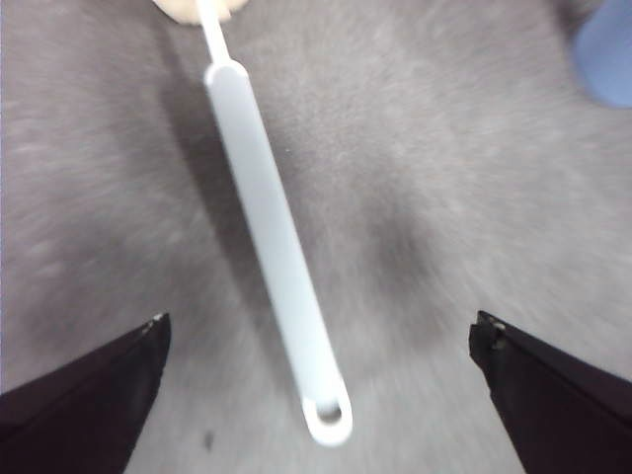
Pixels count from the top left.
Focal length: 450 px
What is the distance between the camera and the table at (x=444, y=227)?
Approximately 226 millimeters
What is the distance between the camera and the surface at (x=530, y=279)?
Approximately 227 millimeters
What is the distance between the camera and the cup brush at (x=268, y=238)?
Approximately 195 millimeters
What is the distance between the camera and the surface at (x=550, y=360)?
Approximately 99 millimeters
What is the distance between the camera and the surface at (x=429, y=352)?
Approximately 210 millimeters
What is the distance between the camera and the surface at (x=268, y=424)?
Approximately 191 millimeters
